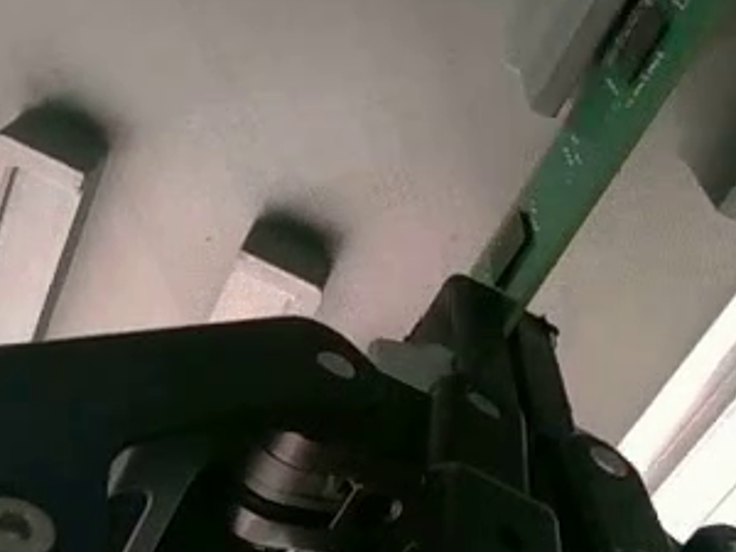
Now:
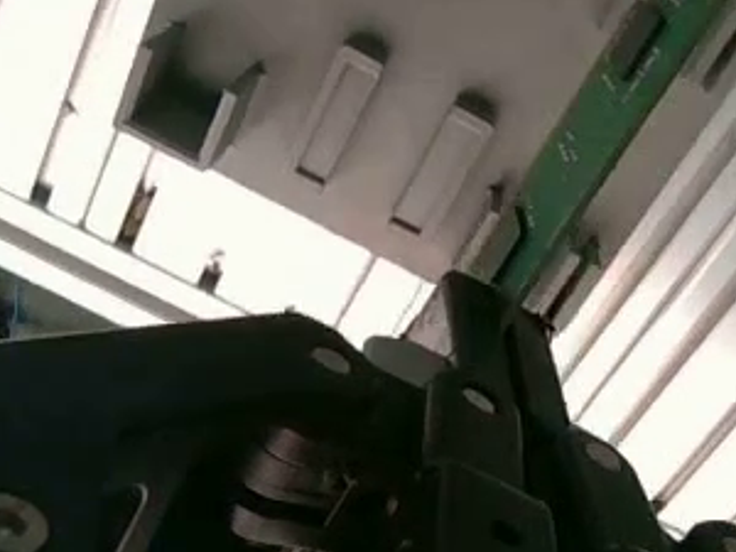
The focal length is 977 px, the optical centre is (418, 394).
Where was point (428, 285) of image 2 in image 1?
hidden
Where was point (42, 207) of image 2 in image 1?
out of view
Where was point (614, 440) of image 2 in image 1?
out of view
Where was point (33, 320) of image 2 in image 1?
out of view
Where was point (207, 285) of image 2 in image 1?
out of view
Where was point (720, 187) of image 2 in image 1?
out of view
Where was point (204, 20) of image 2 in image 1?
out of view
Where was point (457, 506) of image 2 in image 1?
on the gripper
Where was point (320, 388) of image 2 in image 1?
on the gripper
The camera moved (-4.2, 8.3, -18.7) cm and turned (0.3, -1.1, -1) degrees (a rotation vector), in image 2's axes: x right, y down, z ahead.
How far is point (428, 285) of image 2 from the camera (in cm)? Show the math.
Same point in image 1: hidden, so can't triangulate
Depth by eye ≈ 42.9 cm
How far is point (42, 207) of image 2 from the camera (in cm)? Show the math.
Same point in image 1: out of view, so can't triangulate
Depth by eye ≈ 42.5 cm
